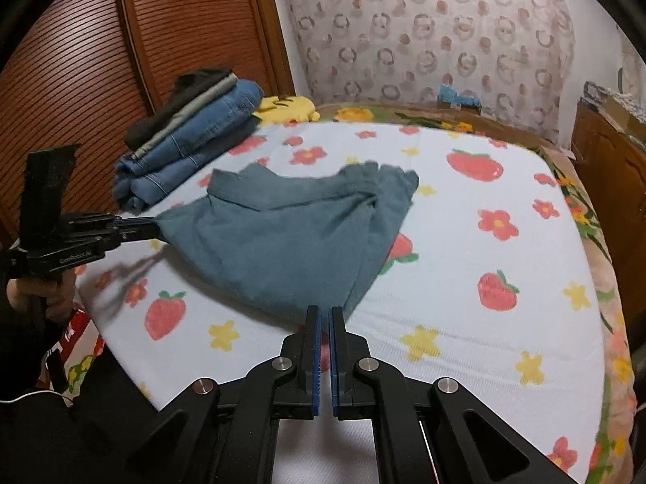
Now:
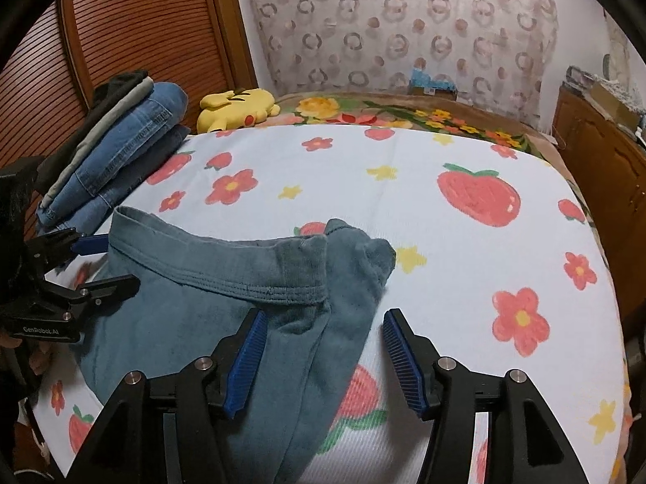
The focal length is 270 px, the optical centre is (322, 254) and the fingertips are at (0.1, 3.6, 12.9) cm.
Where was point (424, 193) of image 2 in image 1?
[437, 163]
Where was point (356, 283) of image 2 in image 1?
[398, 187]
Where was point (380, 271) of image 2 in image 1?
[411, 184]
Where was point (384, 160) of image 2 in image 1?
[411, 145]
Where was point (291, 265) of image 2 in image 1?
[354, 175]
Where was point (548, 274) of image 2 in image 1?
[519, 207]
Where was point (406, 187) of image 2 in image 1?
[425, 160]
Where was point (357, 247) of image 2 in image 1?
[398, 172]
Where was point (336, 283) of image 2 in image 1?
[385, 185]
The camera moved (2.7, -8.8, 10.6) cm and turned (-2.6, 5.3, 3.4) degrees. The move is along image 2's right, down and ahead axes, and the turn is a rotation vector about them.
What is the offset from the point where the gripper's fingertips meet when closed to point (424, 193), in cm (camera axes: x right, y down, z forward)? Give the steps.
Same point in image 1: (437, 163)
Lens distortion: too large to triangulate
Depth by eye ≈ 21.2 cm
Right of the camera ≈ 8.7 cm
Down from the camera ≈ -5.1 cm
Offset = (right, down, depth) - fingertips = (8.7, -5.1, 21.2) - (0.1, 3.6, 12.9) = (8.6, -8.7, 8.3) cm
Is that point where the fingertips would close? no
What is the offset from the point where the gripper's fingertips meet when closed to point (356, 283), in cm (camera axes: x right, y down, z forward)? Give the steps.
Same point in image 1: (398, 187)
Lens distortion: small
Corrected for the turn = (398, 187) rotated by (2.6, -5.3, -3.4) degrees = (368, 172)
Disparity in y = 172 - 283 = -111 px
Pixels from centre = 172 - 254 = -82 px
Depth = (focal length * move down - pixels from centre * move ahead) / disparity = (270 * (-8.8) - (-82) * 10.6) / (-111) = (-2376 - (-869.2)) / (-111) = -1506.8 / (-111) = 13.6 cm
Right of the camera = (x - centre x) * depth / focal length = (356 - 322) * 13.6 / 270 = 1.7 cm
Down from the camera = (y - centre y) * depth / focal length = (283 - 254) * 13.6 / 270 = 1.5 cm
Offset = (right, down, depth) - fingertips = (1.7, 1.5, 13.6) - (0.1, 3.6, 12.9) = (1.6, -2.1, 0.7) cm
Is that point where the fingertips would close? no
